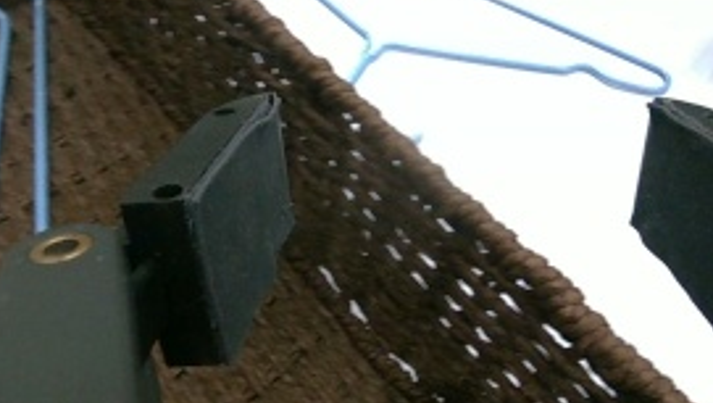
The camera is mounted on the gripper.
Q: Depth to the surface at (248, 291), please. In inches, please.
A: About 3.8 inches from the camera.
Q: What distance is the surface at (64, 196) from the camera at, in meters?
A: Approximately 0.273 meters.
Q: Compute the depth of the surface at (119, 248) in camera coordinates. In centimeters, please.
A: Close to 8.0 centimeters.
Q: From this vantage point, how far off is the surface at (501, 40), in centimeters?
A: Somewhere near 39.1 centimeters.
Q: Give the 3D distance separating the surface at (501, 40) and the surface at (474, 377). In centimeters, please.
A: About 27.1 centimeters, straight-line.
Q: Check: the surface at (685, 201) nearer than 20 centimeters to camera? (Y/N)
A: Y.
